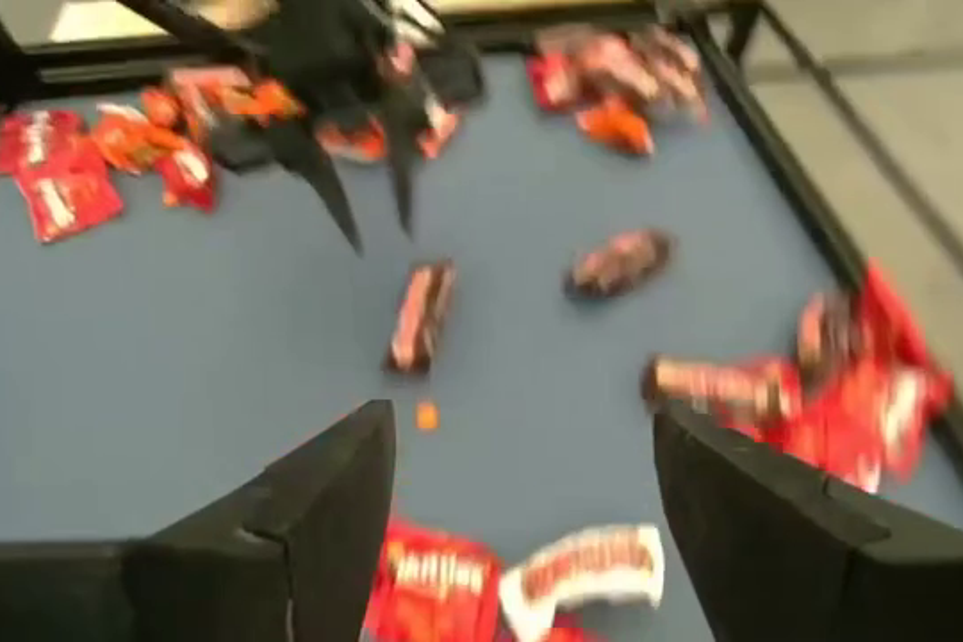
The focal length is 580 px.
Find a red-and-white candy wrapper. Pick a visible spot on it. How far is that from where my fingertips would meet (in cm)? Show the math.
Where the fingertips would meet: pixel (528, 421), depth: about 10.9 cm
Red-and-white candy wrapper: pixel (601, 564), depth: about 32.0 cm
Forward = object depth - fingertip depth = 32.0 - 10.9 = 21.1 cm
Right of the fingertips: about 6.2 cm
Down from the fingertips: about 11.6 cm
Straight-line distance = sqrt(forward^2 + right^2 + down^2) = sqrt(21.1^2 + 6.2^2 + 11.6^2) = 24.9 cm
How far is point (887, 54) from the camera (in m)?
2.103
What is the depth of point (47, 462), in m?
0.384
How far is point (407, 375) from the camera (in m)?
0.422
